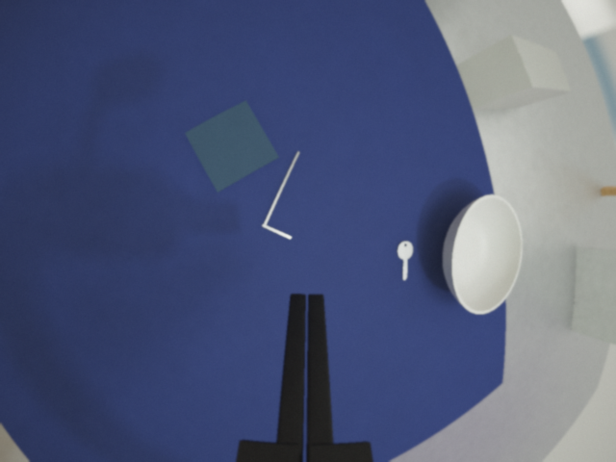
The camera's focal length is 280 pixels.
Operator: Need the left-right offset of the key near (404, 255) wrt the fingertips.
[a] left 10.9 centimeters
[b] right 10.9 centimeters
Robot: b
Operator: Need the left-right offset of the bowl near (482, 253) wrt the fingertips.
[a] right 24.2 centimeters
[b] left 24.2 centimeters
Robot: a
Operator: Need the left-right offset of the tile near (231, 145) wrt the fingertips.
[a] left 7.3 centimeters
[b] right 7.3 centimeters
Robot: a
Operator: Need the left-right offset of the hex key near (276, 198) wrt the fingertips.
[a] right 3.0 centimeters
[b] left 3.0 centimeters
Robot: b
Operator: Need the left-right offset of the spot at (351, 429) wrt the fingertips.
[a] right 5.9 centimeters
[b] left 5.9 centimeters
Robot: a
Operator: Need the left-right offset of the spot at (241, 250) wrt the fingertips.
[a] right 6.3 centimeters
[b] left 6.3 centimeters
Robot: b
